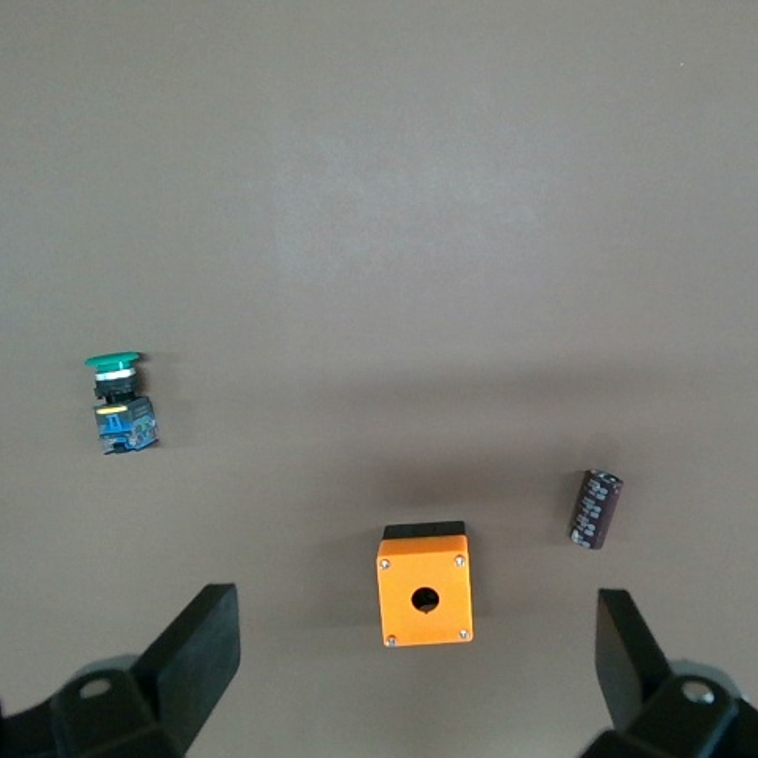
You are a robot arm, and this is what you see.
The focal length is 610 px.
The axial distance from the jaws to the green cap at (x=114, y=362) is 328 mm.
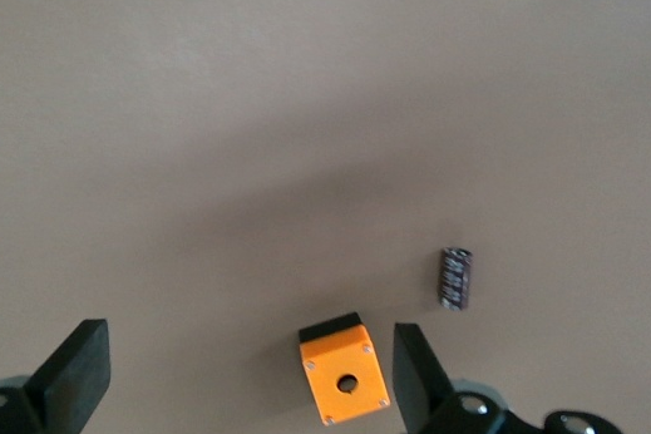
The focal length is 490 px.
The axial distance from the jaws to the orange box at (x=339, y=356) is 307 mm.
